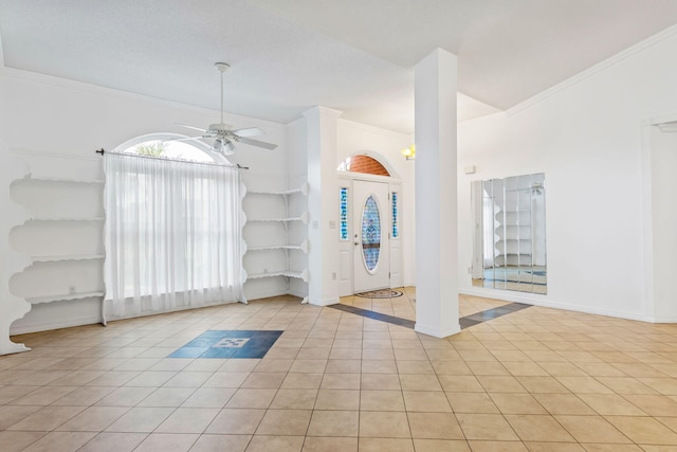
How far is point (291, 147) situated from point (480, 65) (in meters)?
3.40

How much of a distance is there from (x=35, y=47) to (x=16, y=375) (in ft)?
10.5

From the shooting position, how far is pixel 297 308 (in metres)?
5.32

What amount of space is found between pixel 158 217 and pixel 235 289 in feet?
5.35

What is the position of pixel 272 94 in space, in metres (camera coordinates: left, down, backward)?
(0.94, -1.86, -4.96)

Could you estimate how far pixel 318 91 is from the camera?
4.88 m

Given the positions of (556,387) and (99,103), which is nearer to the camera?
(556,387)

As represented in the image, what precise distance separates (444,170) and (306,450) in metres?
2.98

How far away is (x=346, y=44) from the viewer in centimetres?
367

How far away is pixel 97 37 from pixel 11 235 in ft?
8.16

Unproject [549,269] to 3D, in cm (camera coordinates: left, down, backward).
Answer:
(-311, 64, -514)

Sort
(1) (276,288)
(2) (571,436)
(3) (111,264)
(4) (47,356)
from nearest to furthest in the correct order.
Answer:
(2) (571,436), (4) (47,356), (3) (111,264), (1) (276,288)

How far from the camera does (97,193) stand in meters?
4.58

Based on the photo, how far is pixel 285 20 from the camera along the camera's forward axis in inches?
128

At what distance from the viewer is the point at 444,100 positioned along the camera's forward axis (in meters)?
3.84

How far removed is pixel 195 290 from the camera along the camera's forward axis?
5328 mm

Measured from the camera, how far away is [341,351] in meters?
3.43

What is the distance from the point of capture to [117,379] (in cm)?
288

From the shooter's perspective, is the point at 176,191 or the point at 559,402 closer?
the point at 559,402

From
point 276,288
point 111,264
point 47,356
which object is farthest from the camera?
point 276,288

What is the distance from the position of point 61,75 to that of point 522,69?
566cm

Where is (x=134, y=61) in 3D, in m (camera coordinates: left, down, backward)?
(2.30, -1.85, -3.94)

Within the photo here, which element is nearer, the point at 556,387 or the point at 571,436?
the point at 571,436
